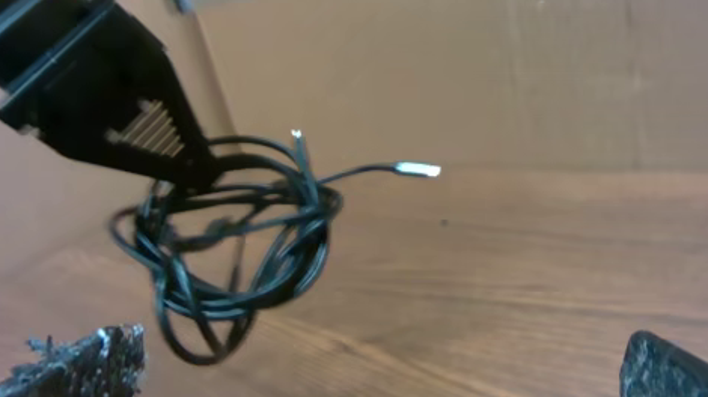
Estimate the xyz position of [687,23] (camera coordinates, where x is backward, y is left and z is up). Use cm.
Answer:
(-48.3, -35.4, 18.6)

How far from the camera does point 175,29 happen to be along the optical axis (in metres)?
1.039

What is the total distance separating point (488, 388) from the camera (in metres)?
0.358

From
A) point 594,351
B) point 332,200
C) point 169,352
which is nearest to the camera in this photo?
point 332,200

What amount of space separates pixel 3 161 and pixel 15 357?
400 millimetres

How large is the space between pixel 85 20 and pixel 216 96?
0.939 m

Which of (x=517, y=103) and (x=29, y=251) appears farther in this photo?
(x=29, y=251)

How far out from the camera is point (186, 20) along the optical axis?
105.2 cm

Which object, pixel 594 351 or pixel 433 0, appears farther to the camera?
pixel 433 0

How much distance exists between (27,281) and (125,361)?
88.9cm

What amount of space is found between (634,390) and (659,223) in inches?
18.12

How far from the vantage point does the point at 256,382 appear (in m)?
0.440

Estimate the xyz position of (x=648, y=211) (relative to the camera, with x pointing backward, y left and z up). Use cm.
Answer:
(-49.6, -31.1, -1.4)

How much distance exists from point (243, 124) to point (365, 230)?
0.528 m

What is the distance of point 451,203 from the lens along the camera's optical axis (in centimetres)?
64.2

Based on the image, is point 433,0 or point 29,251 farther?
point 29,251

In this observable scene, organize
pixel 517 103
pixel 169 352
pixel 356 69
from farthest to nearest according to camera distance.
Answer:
pixel 356 69
pixel 517 103
pixel 169 352

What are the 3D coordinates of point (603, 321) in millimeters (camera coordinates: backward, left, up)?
(-379, -198, -97)

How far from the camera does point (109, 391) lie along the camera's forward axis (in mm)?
88

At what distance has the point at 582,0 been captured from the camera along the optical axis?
1.768 feet

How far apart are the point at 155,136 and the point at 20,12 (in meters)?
0.074

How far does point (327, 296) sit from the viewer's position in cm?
53.0

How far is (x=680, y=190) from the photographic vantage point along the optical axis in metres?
0.512
